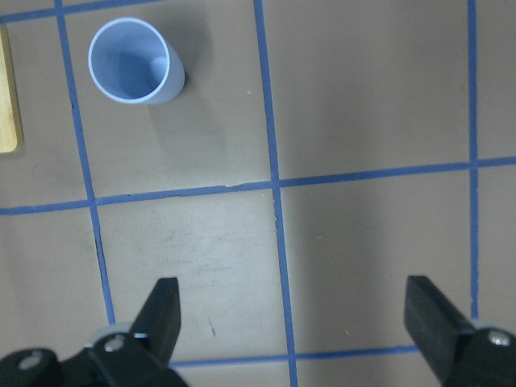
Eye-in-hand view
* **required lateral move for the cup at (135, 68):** Left.
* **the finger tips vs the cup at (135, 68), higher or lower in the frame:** Lower.
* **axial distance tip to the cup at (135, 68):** 12.0 inches.
